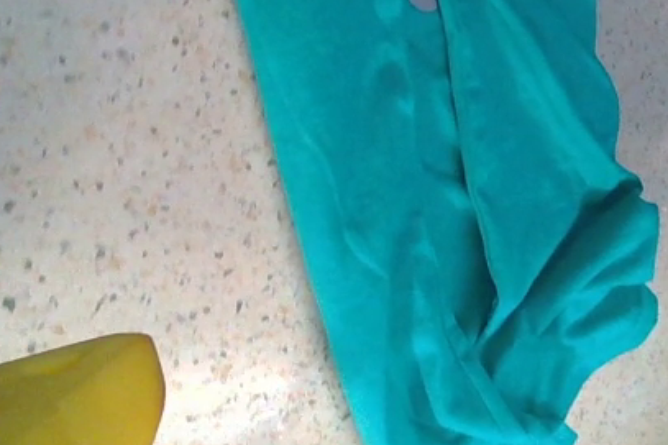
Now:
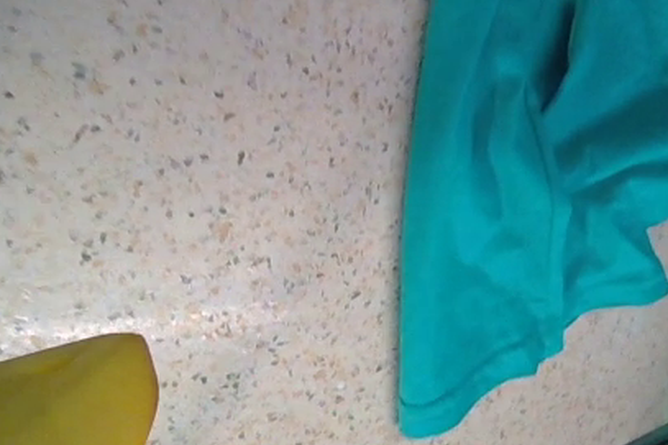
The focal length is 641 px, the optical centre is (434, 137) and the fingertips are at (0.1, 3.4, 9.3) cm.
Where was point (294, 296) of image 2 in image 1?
[289, 423]
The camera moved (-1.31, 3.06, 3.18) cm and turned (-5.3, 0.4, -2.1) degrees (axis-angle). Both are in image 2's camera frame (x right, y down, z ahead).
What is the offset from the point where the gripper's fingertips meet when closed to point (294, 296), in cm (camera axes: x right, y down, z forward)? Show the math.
Match in image 1: (289, 423)
Lens distortion: small
With the camera's turn undone = (289, 423) rotated by (5.3, -0.4, 2.1) degrees = (281, 350)
Shift in y = 350 - 296 = 54 px
Pixels from centre = 350 - 137 = 213 px
Depth = (focal length · move down - pixels from centre · move ahead) / shift = (641 · 3.06 - 213 · 3.18) / 54 = (1961.46 - 677.34) / 54 = 1284.12 / 54 = 23.8 cm
Right of the camera = (x - centre x) · depth / focal length = (294 - 434) · 23.8 / 641 = -5.2 cm
Down from the camera = (y - centre y) · depth / focal length = (296 - 137) · 23.8 / 641 = 5.9 cm
Offset = (right, down, depth) - fingertips = (-5.2, 5.9, 23.8) - (0.1, 3.4, 9.3) = (-5.3, 2.5, 14.5) cm
Would the fingertips close on that exact spot? no
